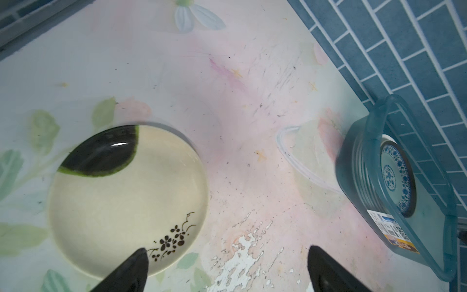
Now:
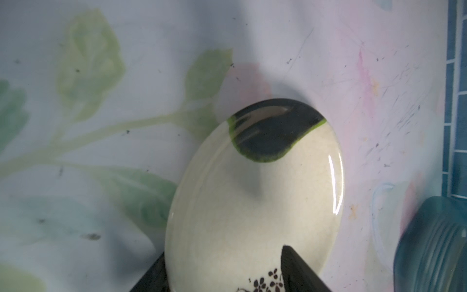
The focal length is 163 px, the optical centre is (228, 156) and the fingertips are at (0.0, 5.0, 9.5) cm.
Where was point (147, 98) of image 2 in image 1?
[74, 135]
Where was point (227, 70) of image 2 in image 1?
[115, 107]
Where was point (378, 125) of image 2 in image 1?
[254, 93]
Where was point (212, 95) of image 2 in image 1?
[110, 121]
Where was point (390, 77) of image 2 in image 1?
[249, 62]
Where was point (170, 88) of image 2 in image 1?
[85, 126]
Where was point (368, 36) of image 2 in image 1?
[212, 48]
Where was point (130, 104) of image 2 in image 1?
[67, 140]
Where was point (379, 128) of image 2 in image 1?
[256, 94]
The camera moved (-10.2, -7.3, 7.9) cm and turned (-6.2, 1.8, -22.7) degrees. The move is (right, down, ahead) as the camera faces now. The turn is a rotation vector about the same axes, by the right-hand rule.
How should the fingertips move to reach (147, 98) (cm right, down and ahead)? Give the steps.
Same point in image 1: (74, 135)
Lens distortion: small
Without the rotation = (74, 135) rotated by (6.2, -1.8, 22.7) degrees = (83, 53)
Parallax in x = 83 - 147 = -64 px
Pixels from centre = 83 - 228 = -145 px
Depth = (focal length * move right - pixels from centre * move ahead) / parallax = (163 * (-10.2) - (-145) * 7.9) / (-64) = (-1662.6 - (-1145.5)) / (-64) = -517.1 / (-64) = 8.1 cm
Right of the camera ~ -4.1 cm
Down from the camera ~ -2.6 cm
From the fingertips = (right, down, depth) - fingertips = (-4.1, -2.6, 8.1) - (0.0, 5.0, 9.5) = (-4.1, -7.6, -1.4) cm
If I closed now, would that point be between the fingertips? no
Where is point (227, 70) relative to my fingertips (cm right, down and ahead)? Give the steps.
Same point in image 1: (115, 107)
Lens distortion: small
Without the rotation = (115, 107) rotated by (6.2, -1.8, 22.7) degrees = (134, 41)
Parallax in x = 134 - 227 = -93 px
Pixels from centre = 134 - 228 = -94 px
Depth = (focal length * move right - pixels from centre * move ahead) / parallax = (163 * (-10.2) - (-94) * 7.9) / (-93) = (-1662.6 - (-742.6)) / (-93) = -920 / (-93) = 9.9 cm
Right of the camera ~ 0.0 cm
Down from the camera ~ -4.8 cm
From the fingertips = (right, down, depth) - fingertips = (0.0, -4.8, 9.9) - (0.0, 5.0, 9.5) = (0.0, -9.8, 0.4) cm
If I closed now, would that point be between the fingertips? no
